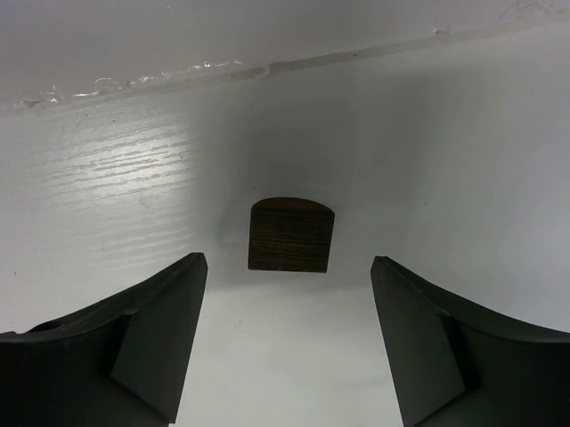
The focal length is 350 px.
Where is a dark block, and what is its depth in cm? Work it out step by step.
Location: (289, 229)
Opposite edges: (249, 233), (331, 236)
Size in the image = sqrt((331 - 249)^2 + (236 - 233)^2) = 82 px
Actual size ≈ 3.6 cm
Distance from the camera = focal length * actual size / size in the image = 350 * 3.6 / 82 = 15.4 cm
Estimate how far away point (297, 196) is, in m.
0.159
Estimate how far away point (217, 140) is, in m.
0.147
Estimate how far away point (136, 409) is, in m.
0.086
